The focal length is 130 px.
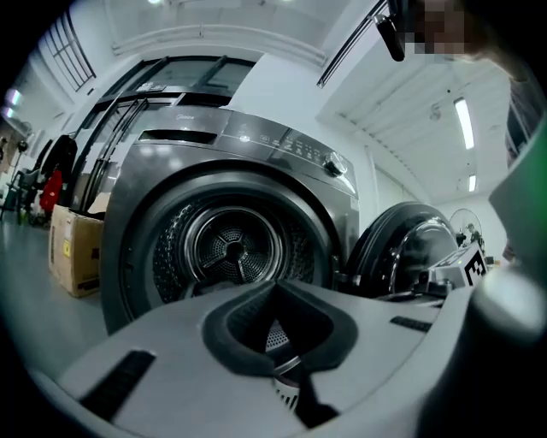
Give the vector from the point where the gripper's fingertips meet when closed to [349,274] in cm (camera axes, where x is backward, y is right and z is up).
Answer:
(-13.5, 15.4, -6.8)

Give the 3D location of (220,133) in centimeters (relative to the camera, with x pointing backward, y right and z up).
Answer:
(-22.2, -10.8, 17.3)

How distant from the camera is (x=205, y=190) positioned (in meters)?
0.21

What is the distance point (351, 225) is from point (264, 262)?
51.9 centimetres

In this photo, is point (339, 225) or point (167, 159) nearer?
point (167, 159)

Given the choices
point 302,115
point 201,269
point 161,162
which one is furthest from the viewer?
point 302,115

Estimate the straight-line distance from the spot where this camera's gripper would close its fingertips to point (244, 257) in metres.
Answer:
0.60

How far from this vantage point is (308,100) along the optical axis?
5.253 feet

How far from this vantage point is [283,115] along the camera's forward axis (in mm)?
1394

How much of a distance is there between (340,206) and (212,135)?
0.32 metres

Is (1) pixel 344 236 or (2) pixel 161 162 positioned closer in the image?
(2) pixel 161 162

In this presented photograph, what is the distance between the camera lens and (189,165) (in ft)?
0.64

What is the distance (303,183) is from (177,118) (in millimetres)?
318

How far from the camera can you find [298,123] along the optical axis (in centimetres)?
144.5

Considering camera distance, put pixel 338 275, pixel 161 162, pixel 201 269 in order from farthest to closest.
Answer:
pixel 201 269 > pixel 338 275 > pixel 161 162

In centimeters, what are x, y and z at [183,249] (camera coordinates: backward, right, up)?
(-54.4, -44.2, -15.0)

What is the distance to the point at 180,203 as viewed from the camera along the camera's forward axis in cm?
20.0

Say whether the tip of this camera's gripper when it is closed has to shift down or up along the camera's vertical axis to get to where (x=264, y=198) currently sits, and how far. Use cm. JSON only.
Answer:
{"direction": "up", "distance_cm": 9.3}

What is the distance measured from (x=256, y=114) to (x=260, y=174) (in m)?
1.57

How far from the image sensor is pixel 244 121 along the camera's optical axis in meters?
0.24

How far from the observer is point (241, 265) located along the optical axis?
654mm

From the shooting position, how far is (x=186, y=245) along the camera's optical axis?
0.56 meters

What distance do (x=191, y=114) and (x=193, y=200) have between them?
20.4 centimetres

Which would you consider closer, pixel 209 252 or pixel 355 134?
pixel 209 252

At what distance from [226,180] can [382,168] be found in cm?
328.8

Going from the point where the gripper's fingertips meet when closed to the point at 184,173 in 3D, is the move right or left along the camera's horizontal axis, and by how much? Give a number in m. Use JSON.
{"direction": "left", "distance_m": 0.169}

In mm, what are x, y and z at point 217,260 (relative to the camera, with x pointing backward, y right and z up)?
(-618, -293, -217)
